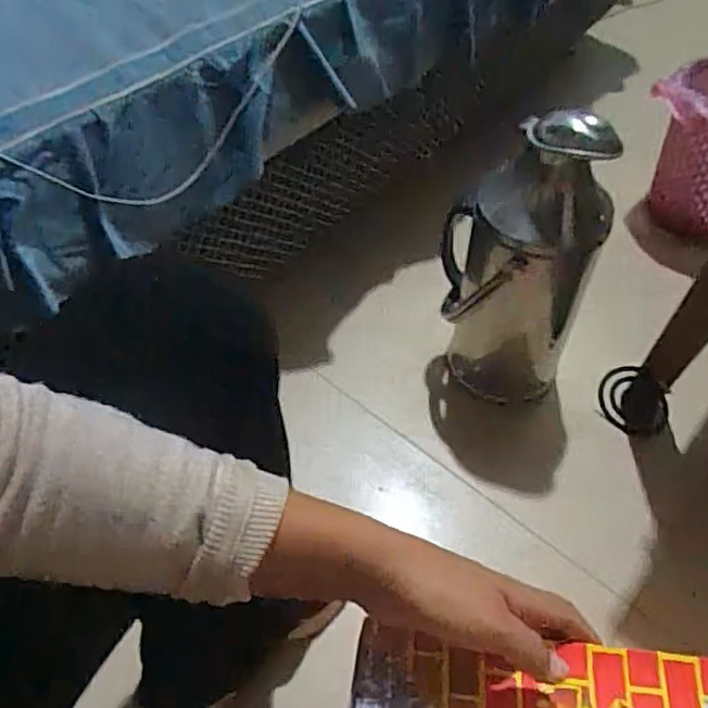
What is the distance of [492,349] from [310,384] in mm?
267

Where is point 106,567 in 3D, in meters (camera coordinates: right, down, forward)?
(-0.124, 0.107, 0.327)

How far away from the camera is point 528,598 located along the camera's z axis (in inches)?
15.19

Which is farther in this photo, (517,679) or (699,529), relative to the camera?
(699,529)

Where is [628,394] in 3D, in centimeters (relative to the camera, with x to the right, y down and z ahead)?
(36.3, 5.4, 86.2)

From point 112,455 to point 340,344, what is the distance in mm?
649

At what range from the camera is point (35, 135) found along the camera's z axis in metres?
0.567

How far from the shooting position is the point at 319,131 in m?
0.839

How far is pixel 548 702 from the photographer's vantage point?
0.388 meters

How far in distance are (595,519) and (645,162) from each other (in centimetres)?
66.4

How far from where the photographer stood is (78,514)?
30.5 cm

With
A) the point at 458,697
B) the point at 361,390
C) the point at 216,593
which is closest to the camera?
the point at 216,593

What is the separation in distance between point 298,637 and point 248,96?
1.890ft

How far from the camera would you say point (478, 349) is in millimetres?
941

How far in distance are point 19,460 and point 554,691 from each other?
0.327 meters

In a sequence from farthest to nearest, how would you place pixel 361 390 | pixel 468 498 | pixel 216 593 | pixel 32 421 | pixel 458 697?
1. pixel 361 390
2. pixel 468 498
3. pixel 458 697
4. pixel 216 593
5. pixel 32 421

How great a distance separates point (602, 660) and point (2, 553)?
34.4 centimetres

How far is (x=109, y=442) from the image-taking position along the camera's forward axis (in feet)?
1.044

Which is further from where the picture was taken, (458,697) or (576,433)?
(576,433)

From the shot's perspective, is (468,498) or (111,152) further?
(468,498)

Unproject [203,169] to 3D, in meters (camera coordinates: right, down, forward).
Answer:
(-0.162, -0.198, 0.701)

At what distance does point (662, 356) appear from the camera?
2.675 ft

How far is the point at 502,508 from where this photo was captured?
82.9 centimetres
